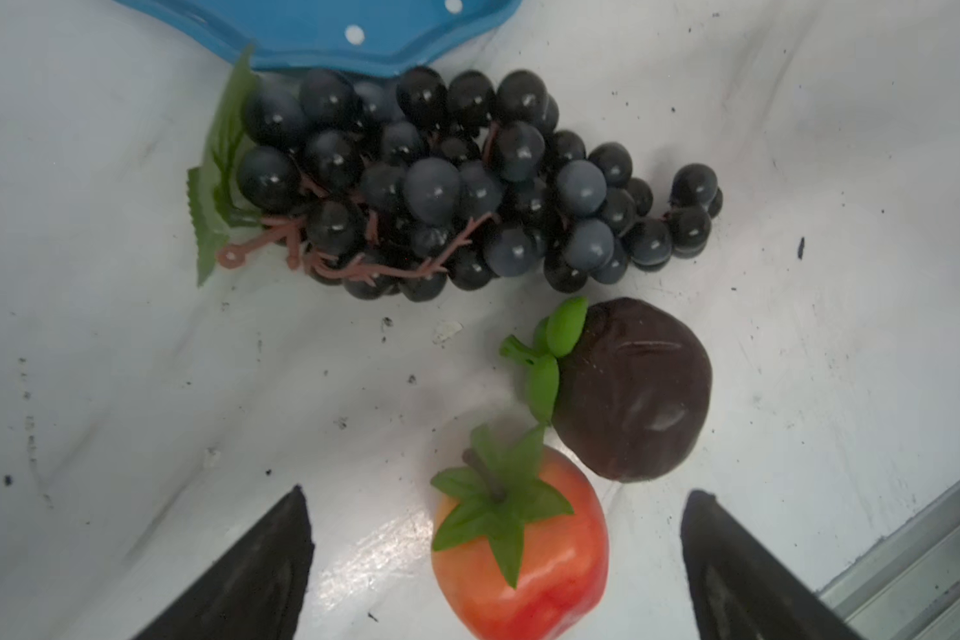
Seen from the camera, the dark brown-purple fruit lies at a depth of 136 millimeters.
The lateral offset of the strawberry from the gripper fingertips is 7 millimeters to the right.
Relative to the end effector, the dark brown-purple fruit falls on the right.
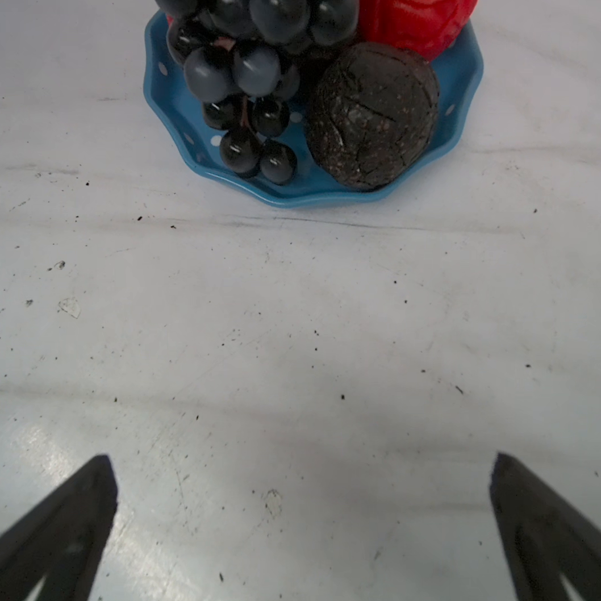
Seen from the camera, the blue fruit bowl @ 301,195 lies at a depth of 203 millimeters.
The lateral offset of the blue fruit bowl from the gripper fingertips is 2 millimeters to the left.
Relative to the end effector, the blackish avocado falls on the right.
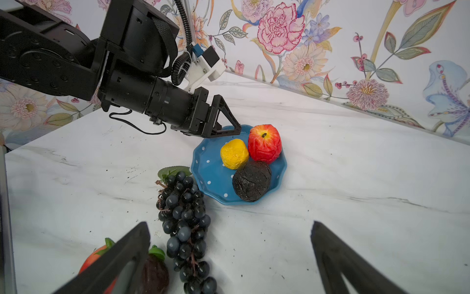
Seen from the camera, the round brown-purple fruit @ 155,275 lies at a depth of 203 millimeters.
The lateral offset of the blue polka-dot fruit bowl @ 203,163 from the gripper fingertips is 60 millimeters to the left.
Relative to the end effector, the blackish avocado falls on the right.
